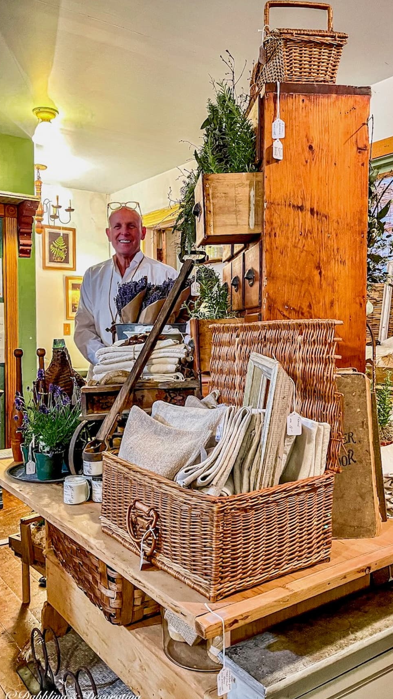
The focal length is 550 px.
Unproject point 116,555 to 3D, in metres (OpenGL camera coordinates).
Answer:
(-0.17, -0.44, -1.17)

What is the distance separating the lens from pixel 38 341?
17.7 ft

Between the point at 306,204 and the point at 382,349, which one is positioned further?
the point at 382,349

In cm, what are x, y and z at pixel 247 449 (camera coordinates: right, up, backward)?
(10, -20, -110)

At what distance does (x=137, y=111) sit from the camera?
3.70 metres

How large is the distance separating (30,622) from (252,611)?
63.1 inches

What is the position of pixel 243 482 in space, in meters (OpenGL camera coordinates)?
(0.09, -0.26, -1.06)

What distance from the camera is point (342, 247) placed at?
4.82 ft

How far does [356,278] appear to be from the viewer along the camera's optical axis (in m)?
1.48

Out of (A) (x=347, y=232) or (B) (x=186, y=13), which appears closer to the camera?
(A) (x=347, y=232)

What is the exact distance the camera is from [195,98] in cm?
351

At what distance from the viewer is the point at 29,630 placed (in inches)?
84.0

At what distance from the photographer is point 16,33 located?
8.88 feet

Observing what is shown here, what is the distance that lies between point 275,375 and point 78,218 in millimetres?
4983

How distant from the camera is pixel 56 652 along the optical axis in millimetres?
1842

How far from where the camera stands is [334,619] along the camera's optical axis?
124 cm

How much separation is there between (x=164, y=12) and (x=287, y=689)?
2.64 meters

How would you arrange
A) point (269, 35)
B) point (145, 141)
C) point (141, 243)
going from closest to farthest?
point (269, 35)
point (145, 141)
point (141, 243)

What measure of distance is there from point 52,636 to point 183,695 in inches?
34.7

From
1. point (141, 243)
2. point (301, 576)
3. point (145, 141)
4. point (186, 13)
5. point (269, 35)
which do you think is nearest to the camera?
point (301, 576)

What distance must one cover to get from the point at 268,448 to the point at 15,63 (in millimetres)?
2870

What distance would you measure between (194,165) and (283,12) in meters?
2.13

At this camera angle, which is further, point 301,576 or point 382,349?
point 382,349
